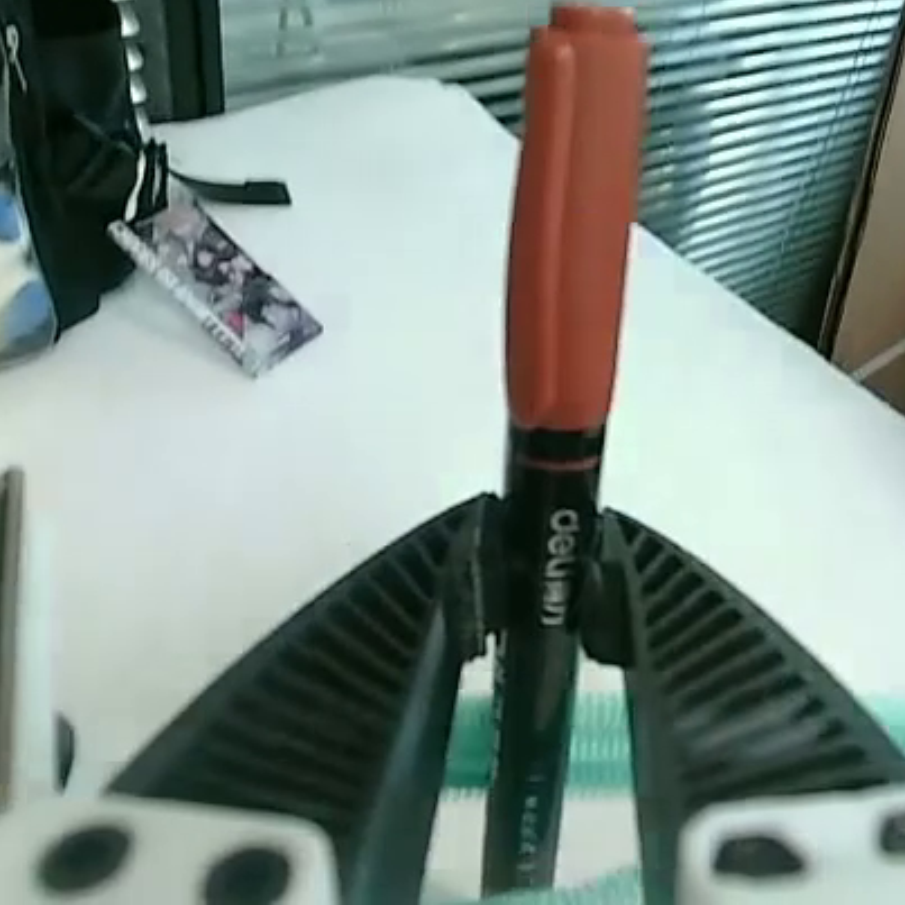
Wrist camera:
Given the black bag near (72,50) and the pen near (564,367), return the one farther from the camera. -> The black bag.
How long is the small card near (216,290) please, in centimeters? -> ~9.0 cm.
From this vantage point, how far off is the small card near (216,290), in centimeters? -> ~47.2 cm.
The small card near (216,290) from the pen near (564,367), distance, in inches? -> ~15.4 in.
